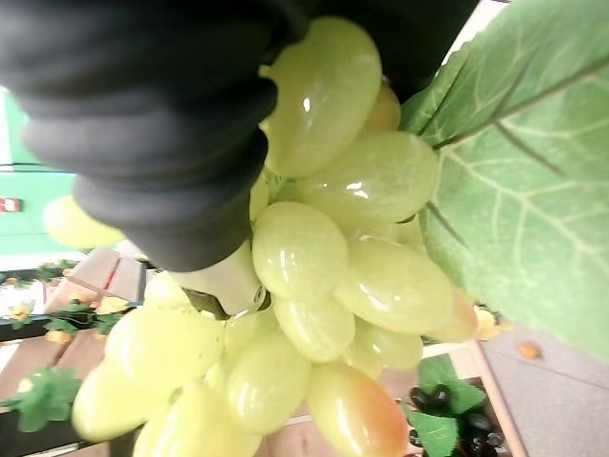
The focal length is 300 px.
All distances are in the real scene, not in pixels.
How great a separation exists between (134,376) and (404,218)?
3.41 inches

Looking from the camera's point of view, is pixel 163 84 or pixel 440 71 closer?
pixel 163 84

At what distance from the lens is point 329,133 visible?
7.6cm

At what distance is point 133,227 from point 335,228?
4.7 centimetres

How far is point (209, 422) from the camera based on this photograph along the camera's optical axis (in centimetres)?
8.4

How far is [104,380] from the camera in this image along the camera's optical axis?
3.54 inches

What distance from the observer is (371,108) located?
7.8 cm

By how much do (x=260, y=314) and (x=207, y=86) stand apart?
0.071 metres

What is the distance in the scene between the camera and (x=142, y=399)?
89 millimetres

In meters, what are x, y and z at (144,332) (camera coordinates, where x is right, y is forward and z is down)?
(-0.046, 0.084, 0.030)

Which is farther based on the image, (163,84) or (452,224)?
(452,224)

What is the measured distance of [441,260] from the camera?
8.7 centimetres

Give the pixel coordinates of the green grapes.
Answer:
(342, 239)

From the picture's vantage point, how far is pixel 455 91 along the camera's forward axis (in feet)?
0.266

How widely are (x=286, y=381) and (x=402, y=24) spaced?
97 millimetres

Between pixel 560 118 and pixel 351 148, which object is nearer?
pixel 560 118

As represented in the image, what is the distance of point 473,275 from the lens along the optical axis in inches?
3.13

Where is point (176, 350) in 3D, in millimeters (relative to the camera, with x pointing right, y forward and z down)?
(-37, 86, 36)
